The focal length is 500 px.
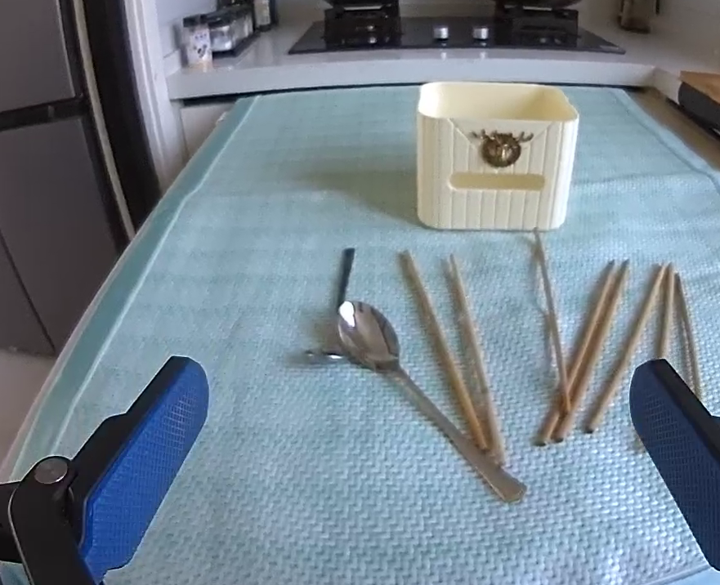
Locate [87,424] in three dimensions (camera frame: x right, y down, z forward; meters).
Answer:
(-0.212, 0.108, 0.345)

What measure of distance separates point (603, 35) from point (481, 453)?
48.47 inches

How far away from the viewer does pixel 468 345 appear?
390 millimetres

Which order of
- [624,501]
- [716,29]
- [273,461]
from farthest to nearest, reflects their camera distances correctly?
1. [716,29]
2. [273,461]
3. [624,501]

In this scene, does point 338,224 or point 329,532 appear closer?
point 329,532

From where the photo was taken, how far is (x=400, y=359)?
39.0cm

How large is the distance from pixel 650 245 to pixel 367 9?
91.7 cm

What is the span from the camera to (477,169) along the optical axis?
1.558ft

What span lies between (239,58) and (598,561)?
1.093 meters

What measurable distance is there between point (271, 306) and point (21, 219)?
3.461 ft

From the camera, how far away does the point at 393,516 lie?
285 millimetres

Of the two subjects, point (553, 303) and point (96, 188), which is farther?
point (96, 188)

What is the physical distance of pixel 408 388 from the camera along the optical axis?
0.362 metres

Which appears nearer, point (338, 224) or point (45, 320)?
point (338, 224)

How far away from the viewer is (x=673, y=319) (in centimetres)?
38.7

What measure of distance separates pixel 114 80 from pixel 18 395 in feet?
3.568

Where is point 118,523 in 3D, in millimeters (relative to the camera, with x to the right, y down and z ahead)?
(-43, 41, 75)

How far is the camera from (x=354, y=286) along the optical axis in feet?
1.526

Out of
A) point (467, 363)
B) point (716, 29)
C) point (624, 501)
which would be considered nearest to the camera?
point (624, 501)

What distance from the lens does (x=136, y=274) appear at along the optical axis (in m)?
0.502

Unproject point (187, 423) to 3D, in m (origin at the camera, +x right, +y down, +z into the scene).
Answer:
(-0.039, 0.030, 0.107)

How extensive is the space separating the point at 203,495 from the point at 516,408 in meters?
0.221

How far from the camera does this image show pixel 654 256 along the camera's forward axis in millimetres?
456
